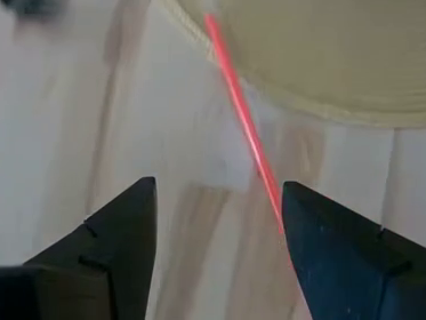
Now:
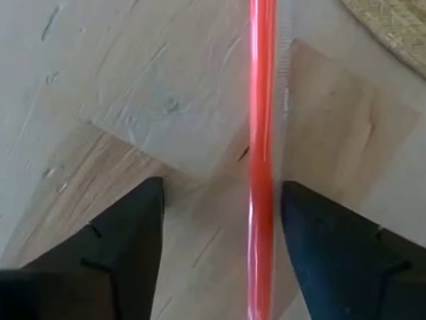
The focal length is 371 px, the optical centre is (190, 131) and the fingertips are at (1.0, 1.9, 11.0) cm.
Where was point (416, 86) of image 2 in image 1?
[317, 121]
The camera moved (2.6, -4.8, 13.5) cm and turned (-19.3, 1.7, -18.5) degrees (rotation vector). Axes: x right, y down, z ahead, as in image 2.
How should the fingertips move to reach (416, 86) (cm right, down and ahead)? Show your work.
Match in image 1: (317, 121)
Lens distortion: small
Without the rotation = (317, 121) rotated by (19.3, -1.7, 18.5) degrees = (328, 35)
Shift in x = 328 − 416 = -88 px
Pixels from centre = 328 − 190 = 138 px
Depth = (focal length × move right − pixels from centre × move ahead) / shift = (371 × 2.6 − 138 × 13.5) / (-88) = (964.6 − 1863) / (-88) = -898.4 / (-88) = 10.2 cm
Right of the camera = (x − centre x) × depth / focal length = (416 − 190) × 10.2 / 371 = 6.2 cm
Down from the camera = (y − centre y) × depth / focal length = (86 − 131) × 10.2 / 371 = -1.2 cm
Offset = (right, down, depth) − fingertips = (6.2, -1.2, 10.2) − (1.0, 1.9, 11.0) = (5.2, -3.1, -0.8) cm
Between the fingers? no
